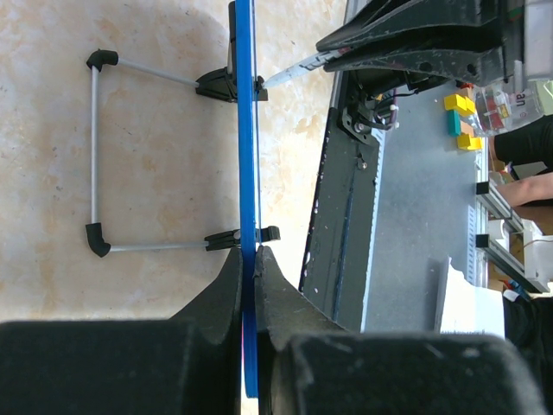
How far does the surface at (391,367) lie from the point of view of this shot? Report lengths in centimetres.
3.2 centimetres, roughly.

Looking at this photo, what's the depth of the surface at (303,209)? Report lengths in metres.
It's roughly 0.439 metres from the lens.

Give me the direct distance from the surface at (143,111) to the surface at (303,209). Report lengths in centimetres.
It's about 21.2 centimetres.

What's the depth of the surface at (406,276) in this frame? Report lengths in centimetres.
Looks like 58.6 centimetres.

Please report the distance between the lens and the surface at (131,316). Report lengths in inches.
I'd say 11.0 inches.

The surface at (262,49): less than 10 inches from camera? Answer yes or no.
No

